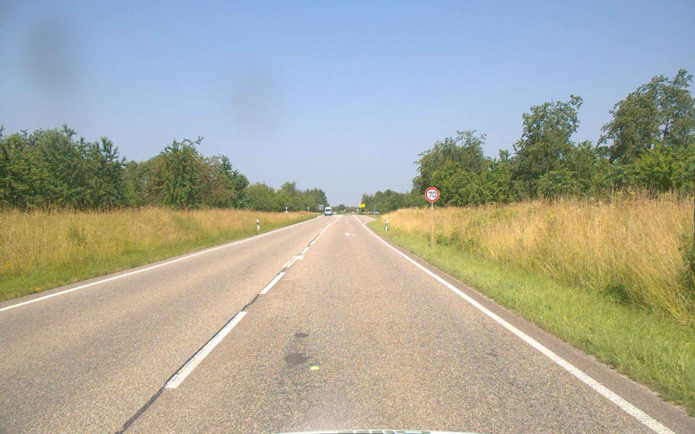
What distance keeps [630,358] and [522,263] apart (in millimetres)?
9869

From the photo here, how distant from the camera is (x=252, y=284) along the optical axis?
42.3 feet

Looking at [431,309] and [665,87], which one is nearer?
[431,309]

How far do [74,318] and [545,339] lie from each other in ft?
21.9

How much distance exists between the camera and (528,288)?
1124 cm

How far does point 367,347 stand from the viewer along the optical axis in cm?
690

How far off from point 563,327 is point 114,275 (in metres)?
11.4

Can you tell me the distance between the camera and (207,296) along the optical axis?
1110 cm

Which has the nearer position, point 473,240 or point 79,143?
point 473,240

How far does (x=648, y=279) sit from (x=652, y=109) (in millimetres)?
46950

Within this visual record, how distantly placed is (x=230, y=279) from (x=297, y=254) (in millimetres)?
8598

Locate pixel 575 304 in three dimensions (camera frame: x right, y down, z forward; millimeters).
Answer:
(3520, 1375, 9244)

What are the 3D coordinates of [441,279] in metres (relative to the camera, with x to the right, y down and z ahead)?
(2.10, 1.48, 13.84)

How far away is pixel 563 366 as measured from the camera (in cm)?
601

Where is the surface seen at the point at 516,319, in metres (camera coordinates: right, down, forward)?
(2.41, 1.49, 8.62)

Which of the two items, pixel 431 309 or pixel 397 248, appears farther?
pixel 397 248

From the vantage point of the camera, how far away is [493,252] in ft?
60.2

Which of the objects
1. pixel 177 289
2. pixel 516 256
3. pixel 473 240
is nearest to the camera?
pixel 177 289

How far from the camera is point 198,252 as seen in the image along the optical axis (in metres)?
23.1

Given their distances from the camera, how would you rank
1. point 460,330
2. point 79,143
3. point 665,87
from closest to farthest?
point 460,330 < point 665,87 < point 79,143

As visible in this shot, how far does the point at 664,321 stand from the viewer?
26.2ft

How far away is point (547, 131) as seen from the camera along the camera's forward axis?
52.0m

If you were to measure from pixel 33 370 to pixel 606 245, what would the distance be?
10.4 m
